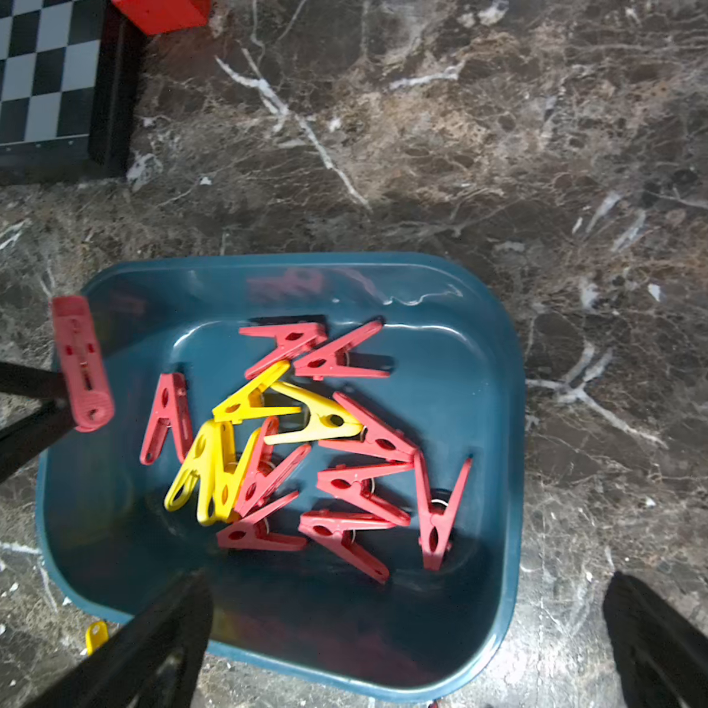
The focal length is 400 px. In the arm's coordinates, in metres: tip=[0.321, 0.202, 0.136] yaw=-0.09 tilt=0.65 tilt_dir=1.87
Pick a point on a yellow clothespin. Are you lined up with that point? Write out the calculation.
Yellow clothespin: pixel (330, 421)
Where the gripper would land if it went straight down: (471, 496)
Error right in the image: about -0.079 m
Error up in the image: about 0.036 m
Image right, in the arm's axes = (cos(yaw), sin(yaw)) = (cos(-0.09), sin(-0.09)) = (0.996, -0.090)
Image up, in the arm's axes = (-sin(yaw), cos(yaw)) = (0.090, 0.996)
Move = error right * image right + error up * image up = -0.079 * (0.996, -0.090) + 0.036 * (0.090, 0.996) = (-0.075, 0.043) m
New position = tip + move = (0.321, 0.202) + (-0.075, 0.043) = (0.246, 0.245) m
Length of the move = sqrt((-0.075)^2 + 0.043^2) = 0.086 m
Lined up (within 0.02 m)? 0.086 >= 0.02, so no
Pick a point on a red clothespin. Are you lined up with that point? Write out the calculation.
Red clothespin: pixel (326, 527)
Where the gripper would land if it went straight down: (471, 496)
Error right in the image: about -0.078 m
Error up in the image: about -0.017 m
Image right, in the arm's axes = (cos(yaw), sin(yaw)) = (cos(-0.09), sin(-0.09)) = (0.996, -0.090)
Image up, in the arm's axes = (-sin(yaw), cos(yaw)) = (0.090, 0.996)
Move = error right * image right + error up * image up = -0.078 * (0.996, -0.090) + (-0.017) * (0.090, 0.996) = (-0.079, -0.010) m
New position = tip + move = (0.321, 0.202) + (-0.079, -0.010) = (0.242, 0.192) m
Length of the move = sqrt((-0.079)^2 + (-0.010)^2) = 0.080 m
Lined up (within 0.02 m)? 0.080 >= 0.02, so no
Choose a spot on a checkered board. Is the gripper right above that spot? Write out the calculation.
Checkered board: pixel (51, 82)
Where the gripper would land if it went straight down: (471, 496)
Error right in the image: about -0.292 m
Error up in the image: about 0.262 m
Image right, in the arm's axes = (cos(yaw), sin(yaw)) = (cos(-0.09), sin(-0.09)) = (0.996, -0.090)
Image up, in the arm's axes = (-sin(yaw), cos(yaw)) = (0.090, 0.996)
Move = error right * image right + error up * image up = -0.292 * (0.996, -0.090) + 0.262 * (0.090, 0.996) = (-0.267, 0.287) m
New position = tip + move = (0.321, 0.202) + (-0.267, 0.287) = (0.054, 0.489) m
Length of the move = sqrt((-0.267)^2 + 0.287^2) = 0.392 m
Lined up (within 0.02 m)? 0.392 >= 0.02, so no
